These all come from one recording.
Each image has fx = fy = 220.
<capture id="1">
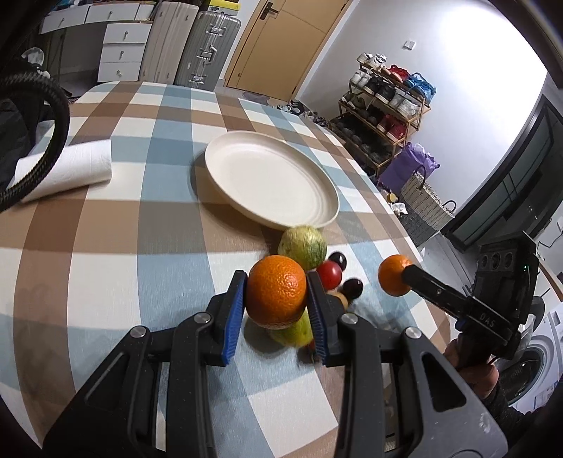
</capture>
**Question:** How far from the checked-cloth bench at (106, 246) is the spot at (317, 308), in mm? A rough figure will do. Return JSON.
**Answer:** {"value_mm": 188}

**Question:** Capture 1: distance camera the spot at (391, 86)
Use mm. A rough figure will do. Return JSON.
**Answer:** {"value_mm": 1358}

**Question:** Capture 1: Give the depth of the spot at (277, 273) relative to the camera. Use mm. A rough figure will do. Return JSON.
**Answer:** {"value_mm": 108}

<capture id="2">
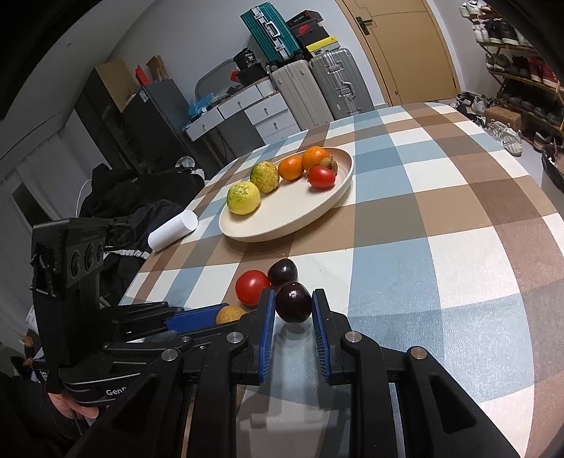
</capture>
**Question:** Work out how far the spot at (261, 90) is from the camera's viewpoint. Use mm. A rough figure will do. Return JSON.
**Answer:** {"value_mm": 1489}

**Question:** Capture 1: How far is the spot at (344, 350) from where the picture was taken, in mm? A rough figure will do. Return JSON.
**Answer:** {"value_mm": 65}

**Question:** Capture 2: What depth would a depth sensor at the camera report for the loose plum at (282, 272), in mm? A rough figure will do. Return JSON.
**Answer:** {"value_mm": 180}

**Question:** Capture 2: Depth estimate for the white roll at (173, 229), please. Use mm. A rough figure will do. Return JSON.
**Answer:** {"value_mm": 395}

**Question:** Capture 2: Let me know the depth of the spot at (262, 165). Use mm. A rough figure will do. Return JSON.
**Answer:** {"value_mm": 319}

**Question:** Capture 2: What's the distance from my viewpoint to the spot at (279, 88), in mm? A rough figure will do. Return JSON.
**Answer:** {"value_mm": 1432}

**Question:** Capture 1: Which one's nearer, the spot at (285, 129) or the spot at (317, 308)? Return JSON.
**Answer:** {"value": "spot at (317, 308)"}

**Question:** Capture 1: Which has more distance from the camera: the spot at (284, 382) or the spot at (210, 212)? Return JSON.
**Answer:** {"value": "spot at (210, 212)"}

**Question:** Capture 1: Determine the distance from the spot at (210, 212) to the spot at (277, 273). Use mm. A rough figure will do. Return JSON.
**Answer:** {"value_mm": 157}

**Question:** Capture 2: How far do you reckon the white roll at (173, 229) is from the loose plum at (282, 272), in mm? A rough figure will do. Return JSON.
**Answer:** {"value_mm": 323}

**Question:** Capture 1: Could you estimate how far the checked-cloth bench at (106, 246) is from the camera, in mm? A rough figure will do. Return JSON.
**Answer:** {"value_mm": 153}

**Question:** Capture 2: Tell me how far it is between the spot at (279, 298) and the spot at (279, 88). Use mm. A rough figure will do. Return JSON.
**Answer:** {"value_mm": 1843}

